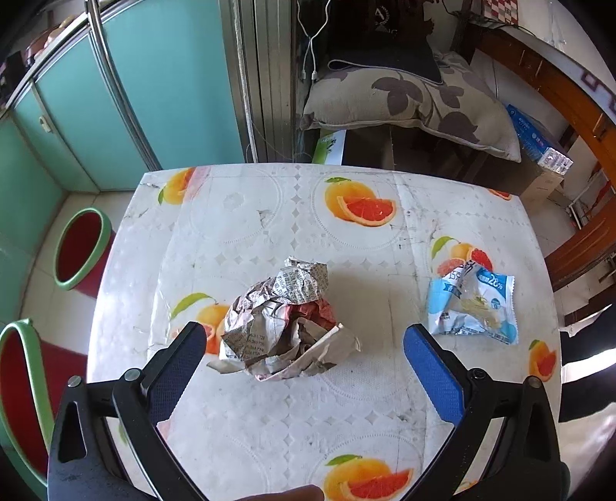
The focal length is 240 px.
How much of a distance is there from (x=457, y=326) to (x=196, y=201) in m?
0.27

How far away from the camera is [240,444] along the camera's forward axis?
0.423ft

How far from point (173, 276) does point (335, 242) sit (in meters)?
0.15

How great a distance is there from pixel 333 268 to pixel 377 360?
8.3 centimetres

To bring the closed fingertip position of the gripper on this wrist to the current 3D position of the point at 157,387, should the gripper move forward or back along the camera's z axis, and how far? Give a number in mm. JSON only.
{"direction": "back", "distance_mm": 70}

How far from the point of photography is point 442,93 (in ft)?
1.10

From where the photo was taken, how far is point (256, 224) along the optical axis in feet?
0.69

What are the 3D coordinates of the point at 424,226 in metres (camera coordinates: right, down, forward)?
(0.121, -0.027, 0.215)

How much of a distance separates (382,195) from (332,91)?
30.1 cm

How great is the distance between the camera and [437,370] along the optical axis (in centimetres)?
7.3

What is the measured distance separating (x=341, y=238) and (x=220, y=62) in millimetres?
462

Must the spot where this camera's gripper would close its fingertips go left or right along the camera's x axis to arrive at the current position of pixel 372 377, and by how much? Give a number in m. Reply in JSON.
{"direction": "right", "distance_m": 0.052}

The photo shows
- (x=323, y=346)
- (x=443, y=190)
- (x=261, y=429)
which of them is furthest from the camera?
(x=443, y=190)

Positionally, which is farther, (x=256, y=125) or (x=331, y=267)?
(x=256, y=125)

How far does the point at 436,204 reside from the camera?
228mm

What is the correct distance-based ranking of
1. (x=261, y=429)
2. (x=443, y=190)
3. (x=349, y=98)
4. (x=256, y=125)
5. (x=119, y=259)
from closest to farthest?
(x=261, y=429)
(x=119, y=259)
(x=443, y=190)
(x=256, y=125)
(x=349, y=98)

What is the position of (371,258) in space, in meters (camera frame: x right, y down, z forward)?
(0.059, 0.004, 0.199)

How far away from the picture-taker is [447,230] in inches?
8.43

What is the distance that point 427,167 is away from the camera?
3.007 feet

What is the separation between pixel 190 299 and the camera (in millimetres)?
178

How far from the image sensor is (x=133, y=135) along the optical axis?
13.77 inches

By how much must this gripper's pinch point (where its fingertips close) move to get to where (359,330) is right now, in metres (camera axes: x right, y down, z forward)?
(0.043, 0.024, 0.041)

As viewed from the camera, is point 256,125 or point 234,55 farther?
point 256,125

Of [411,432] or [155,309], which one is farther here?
[155,309]

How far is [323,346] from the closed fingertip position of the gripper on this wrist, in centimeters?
2.3

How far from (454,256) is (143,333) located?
0.979ft

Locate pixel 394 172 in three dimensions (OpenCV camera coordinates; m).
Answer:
(0.104, -0.094, 0.248)
